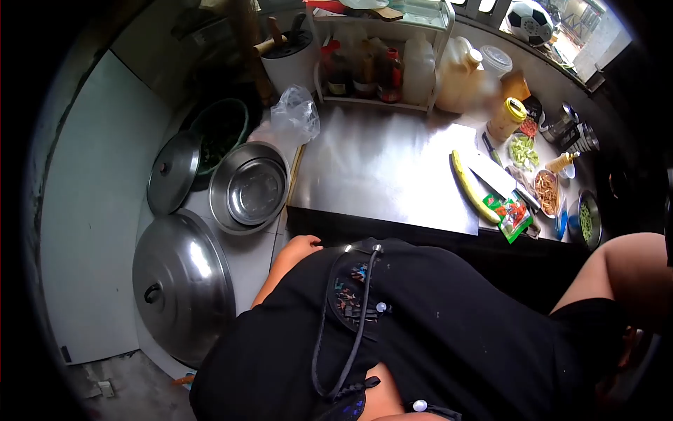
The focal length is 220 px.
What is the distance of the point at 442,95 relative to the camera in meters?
0.580

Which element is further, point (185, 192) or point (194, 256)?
point (185, 192)

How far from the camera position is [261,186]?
0.633m

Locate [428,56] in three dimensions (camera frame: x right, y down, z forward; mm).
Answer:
(224, -480, 483)

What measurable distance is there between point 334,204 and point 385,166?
0.450 m

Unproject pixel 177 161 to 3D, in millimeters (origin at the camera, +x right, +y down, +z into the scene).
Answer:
(-693, -219, 617)

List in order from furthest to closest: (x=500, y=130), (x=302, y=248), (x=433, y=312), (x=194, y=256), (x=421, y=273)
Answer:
(x=500, y=130) > (x=194, y=256) > (x=302, y=248) > (x=421, y=273) > (x=433, y=312)

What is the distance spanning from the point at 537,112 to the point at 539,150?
0.577 ft

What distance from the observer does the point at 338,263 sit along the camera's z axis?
249 mm

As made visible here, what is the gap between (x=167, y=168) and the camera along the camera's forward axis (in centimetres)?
61.6

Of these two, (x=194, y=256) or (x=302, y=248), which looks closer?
(x=302, y=248)

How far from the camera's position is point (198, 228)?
1.963 ft

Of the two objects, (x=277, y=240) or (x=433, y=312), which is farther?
(x=277, y=240)

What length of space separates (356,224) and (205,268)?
0.750 meters

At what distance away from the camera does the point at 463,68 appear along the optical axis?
46.1 cm

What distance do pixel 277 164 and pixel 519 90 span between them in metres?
0.907

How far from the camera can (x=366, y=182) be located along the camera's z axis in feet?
2.386

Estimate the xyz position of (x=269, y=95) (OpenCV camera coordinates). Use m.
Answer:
(-0.296, -0.431, 0.636)

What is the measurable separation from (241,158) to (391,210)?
479 mm

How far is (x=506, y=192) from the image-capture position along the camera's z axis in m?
0.603

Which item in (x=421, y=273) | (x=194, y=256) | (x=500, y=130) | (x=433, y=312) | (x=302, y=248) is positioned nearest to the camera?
(x=433, y=312)

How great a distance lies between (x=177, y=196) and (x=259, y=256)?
0.445 metres

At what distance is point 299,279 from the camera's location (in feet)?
0.790
